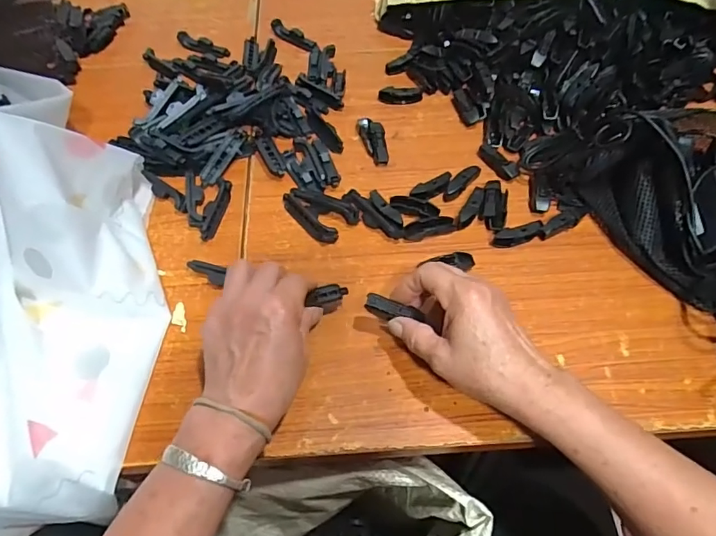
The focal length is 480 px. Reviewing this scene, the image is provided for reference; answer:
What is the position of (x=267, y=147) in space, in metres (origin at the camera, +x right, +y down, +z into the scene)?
(-0.098, -0.132, 0.524)

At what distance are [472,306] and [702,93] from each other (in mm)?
463

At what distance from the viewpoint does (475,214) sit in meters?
0.48

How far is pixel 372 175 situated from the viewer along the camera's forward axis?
52.0 centimetres

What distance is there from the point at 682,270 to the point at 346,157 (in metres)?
0.34

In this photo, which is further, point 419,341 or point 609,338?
point 609,338

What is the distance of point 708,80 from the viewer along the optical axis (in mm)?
588

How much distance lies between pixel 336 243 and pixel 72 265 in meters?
0.23

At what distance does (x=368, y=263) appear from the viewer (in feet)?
1.52

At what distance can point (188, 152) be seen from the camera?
51.0 cm

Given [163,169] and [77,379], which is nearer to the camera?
[77,379]

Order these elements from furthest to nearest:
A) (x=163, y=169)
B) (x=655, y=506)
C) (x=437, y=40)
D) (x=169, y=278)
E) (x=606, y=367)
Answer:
(x=437, y=40) > (x=163, y=169) > (x=169, y=278) > (x=606, y=367) > (x=655, y=506)

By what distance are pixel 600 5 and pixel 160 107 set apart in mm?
522

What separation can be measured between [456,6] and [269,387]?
0.51 meters

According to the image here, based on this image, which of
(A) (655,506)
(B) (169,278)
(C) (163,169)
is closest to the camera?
(A) (655,506)

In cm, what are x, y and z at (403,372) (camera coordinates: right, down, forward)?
(3.8, 8.8, 40.8)

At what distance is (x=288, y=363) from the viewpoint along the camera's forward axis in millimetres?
341

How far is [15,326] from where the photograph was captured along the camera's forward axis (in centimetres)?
40.4

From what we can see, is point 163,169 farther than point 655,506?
Yes

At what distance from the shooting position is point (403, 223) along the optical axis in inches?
18.74

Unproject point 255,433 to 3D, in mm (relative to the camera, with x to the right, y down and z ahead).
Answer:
(-69, 111, 323)

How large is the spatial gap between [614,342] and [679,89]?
358mm

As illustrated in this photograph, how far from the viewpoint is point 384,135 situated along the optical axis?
540mm
